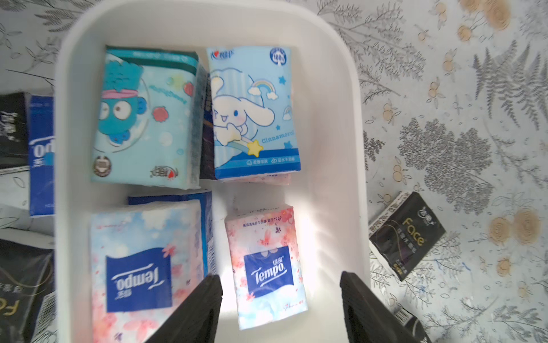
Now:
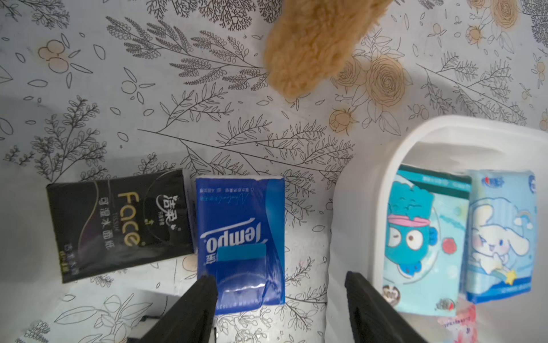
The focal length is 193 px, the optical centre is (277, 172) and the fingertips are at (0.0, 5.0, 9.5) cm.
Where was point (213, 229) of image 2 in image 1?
[41, 137]
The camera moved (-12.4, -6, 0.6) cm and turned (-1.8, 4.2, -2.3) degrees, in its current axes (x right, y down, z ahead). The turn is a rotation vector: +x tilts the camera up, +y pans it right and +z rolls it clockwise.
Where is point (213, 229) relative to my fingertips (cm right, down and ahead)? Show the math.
Same point in image 1: (41, 137)
Lens distortion: small
With the camera's turn undone = (41, 137) rotated by (1.8, -4.2, 2.3) degrees = (2, 116)
Shift in x = 2 - 213 = -211 px
Pixels from centre = 2 - 277 = -275 px
Depth = (focal length * move right - pixels from centre * move ahead) / shift = (193 * (-12.4) - (-275) * 0.6) / (-211) = (-2393.2 - (-165)) / (-211) = -2228.2 / (-211) = 10.6 cm
Right of the camera ~ -3.5 cm
Down from the camera ~ 2.9 cm
Offset = (right, down, depth) - fingertips = (-3.5, 2.9, 10.6) - (0.0, 5.0, 9.5) = (-3.5, -2.1, 1.1) cm
Between the fingers? no
